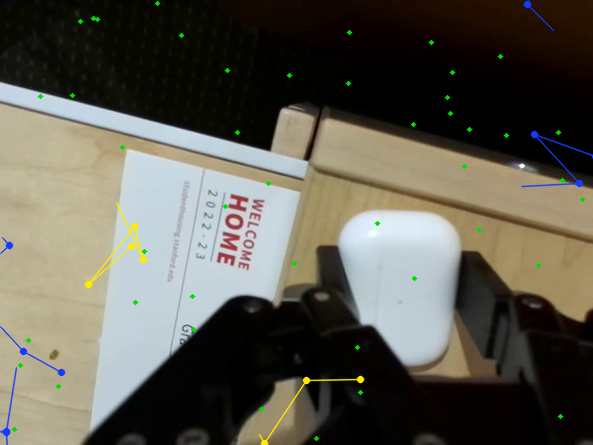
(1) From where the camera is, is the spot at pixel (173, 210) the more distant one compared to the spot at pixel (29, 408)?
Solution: no
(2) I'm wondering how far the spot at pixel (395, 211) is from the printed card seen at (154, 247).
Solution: The straight-line distance between the printed card seen at (154, 247) and the spot at pixel (395, 211) is 12.0 centimeters.
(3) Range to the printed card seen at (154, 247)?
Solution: The camera sees the printed card seen at (154, 247) at a depth of 22.4 centimeters.
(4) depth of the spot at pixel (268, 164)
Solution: The picture puts the spot at pixel (268, 164) at a depth of 21.4 centimeters.
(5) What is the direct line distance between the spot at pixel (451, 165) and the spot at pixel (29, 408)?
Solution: Straight-line distance, the spot at pixel (451, 165) to the spot at pixel (29, 408): 25.6 centimeters.
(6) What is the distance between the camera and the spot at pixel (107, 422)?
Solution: The distance from the camera to the spot at pixel (107, 422) is 8.1 centimeters.
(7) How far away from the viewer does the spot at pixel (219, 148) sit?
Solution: The spot at pixel (219, 148) has a depth from the camera of 21.4 centimeters.
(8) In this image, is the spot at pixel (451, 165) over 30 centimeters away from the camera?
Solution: no
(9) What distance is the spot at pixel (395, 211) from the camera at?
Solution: As far as I can tell, the spot at pixel (395, 211) is 17.0 centimeters from the camera.
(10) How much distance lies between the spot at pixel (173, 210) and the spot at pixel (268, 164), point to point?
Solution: The direct distance between the spot at pixel (173, 210) and the spot at pixel (268, 164) works out to 5.0 centimeters.
